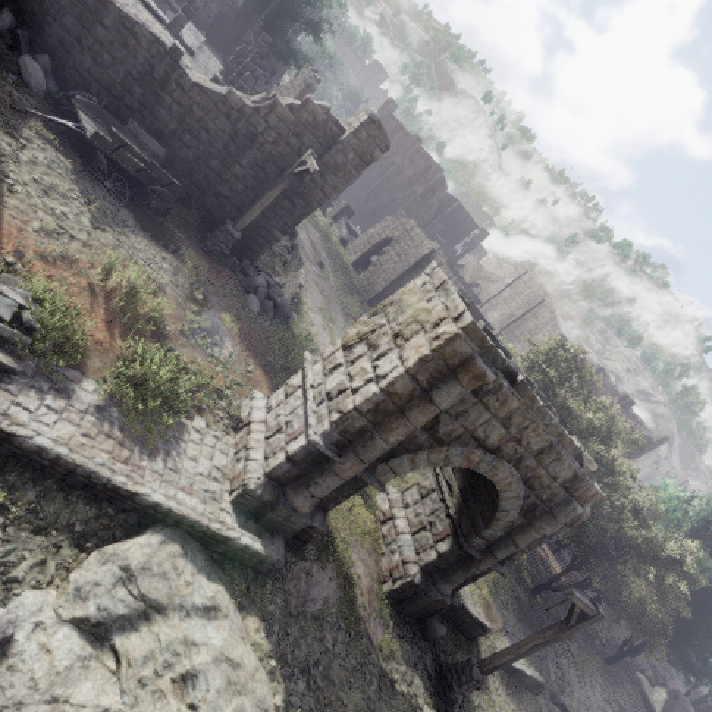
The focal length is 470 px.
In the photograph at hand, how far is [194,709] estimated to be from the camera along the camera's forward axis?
7.15m

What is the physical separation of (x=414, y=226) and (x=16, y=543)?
31.1 metres

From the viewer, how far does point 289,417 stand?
10474 mm

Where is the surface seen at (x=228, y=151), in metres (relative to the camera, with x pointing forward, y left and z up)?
(15.92, 4.26, 6.87)

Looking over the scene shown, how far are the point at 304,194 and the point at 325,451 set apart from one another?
11.0 metres

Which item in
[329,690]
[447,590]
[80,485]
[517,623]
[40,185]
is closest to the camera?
[80,485]

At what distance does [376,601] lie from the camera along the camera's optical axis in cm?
1228

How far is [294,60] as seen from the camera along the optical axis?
40.0 metres

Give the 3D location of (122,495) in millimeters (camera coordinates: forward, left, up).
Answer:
(7953, 3864, -2311)

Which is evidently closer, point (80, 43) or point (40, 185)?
point (40, 185)

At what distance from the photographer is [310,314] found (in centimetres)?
2054

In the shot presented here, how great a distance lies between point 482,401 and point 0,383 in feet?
27.0

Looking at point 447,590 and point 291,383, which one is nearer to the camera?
point 291,383

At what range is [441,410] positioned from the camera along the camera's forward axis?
9363 millimetres

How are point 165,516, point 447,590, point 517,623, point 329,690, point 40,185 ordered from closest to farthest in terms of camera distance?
point 165,516, point 329,690, point 40,185, point 447,590, point 517,623

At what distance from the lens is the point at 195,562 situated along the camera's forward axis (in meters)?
8.57

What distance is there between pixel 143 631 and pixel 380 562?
7.32 metres

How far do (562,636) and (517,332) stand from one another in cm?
3977

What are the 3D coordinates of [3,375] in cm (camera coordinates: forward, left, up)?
(753, 549, -29)

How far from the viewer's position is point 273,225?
17.6 metres

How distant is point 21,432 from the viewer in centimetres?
706

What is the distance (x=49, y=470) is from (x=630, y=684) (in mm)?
43869

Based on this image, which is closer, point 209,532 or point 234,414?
point 209,532
